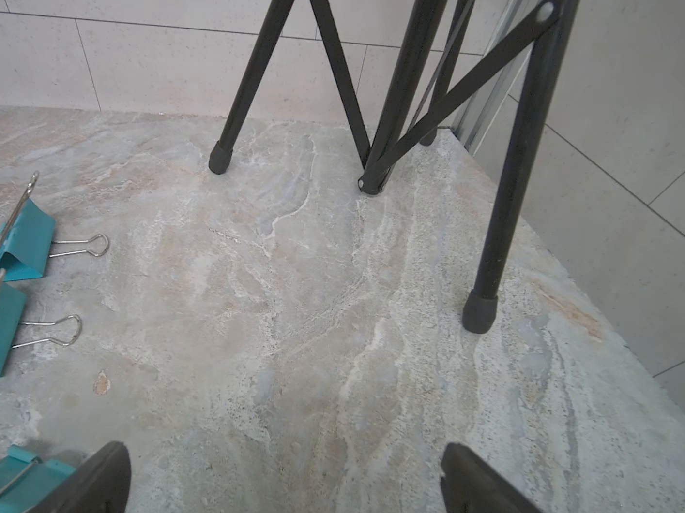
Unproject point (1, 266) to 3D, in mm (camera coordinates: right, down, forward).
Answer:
(-206, 5, 164)

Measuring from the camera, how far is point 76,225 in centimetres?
21.6

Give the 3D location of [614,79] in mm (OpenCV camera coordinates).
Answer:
(238, -147, 350)

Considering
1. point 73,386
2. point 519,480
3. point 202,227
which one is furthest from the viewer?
point 202,227

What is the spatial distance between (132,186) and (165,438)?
20.3 centimetres

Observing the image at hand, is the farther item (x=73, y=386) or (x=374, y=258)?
(x=374, y=258)

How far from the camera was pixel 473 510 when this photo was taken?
3.27 inches

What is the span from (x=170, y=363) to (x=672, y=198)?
0.38 meters

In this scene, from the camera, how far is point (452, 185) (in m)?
0.36

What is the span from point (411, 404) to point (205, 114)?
1.232 ft

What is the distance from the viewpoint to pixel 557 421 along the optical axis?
20.8 cm

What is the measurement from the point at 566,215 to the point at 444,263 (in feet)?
0.59

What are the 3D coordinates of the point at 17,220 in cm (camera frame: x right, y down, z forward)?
(-20.5, -2.2, 17.4)

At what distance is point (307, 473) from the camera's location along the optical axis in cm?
15.3

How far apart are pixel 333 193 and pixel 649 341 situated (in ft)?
0.89

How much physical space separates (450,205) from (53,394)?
33.6 cm

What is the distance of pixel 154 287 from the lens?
0.20m

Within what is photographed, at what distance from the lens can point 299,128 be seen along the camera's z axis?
382 millimetres

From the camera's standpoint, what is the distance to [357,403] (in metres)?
0.18

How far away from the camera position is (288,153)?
1.123 feet

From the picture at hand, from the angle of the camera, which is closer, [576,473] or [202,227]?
[576,473]

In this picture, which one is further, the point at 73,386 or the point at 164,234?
the point at 164,234

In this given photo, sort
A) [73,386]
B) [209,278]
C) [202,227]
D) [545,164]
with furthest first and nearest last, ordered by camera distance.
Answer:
[545,164] > [202,227] > [209,278] > [73,386]
